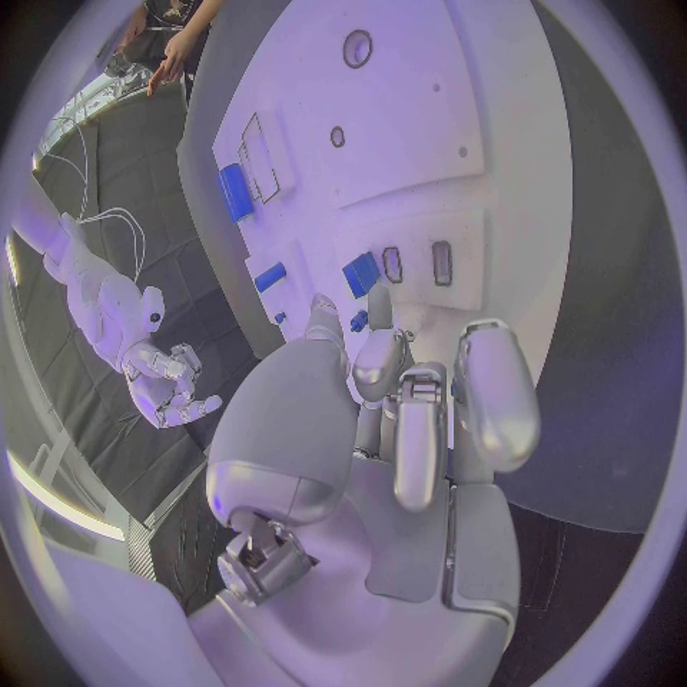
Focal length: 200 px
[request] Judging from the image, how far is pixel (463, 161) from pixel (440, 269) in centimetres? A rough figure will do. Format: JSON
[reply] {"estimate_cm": 5}
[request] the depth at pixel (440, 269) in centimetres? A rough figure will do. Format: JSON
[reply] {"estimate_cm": 11}
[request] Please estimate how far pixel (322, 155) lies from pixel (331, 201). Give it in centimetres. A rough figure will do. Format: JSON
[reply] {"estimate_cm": 3}
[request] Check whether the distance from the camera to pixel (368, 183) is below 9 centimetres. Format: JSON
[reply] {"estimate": false}
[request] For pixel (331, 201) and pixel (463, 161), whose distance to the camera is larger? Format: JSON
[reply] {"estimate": "pixel (331, 201)"}
